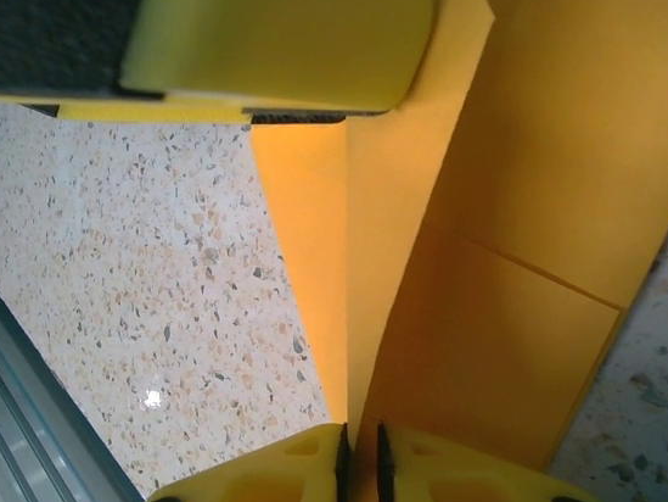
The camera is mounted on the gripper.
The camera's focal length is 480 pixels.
Depth estimate for the spot at pixel (505,62), please. In centimeters, please.
Answer: 8.2 cm
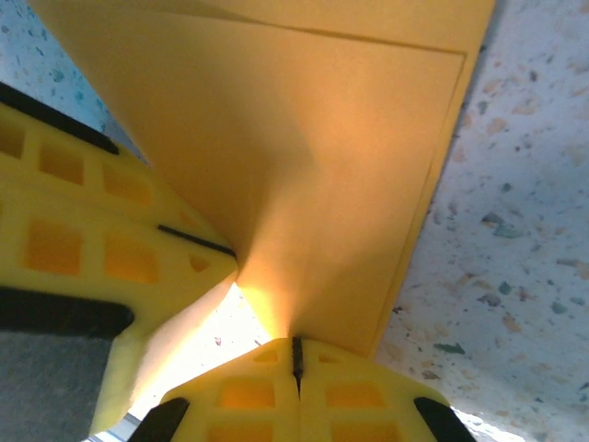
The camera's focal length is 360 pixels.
Depth estimate for the spot at pixel (275,216), please. In centimeters, please.
Answer: 7.7 cm
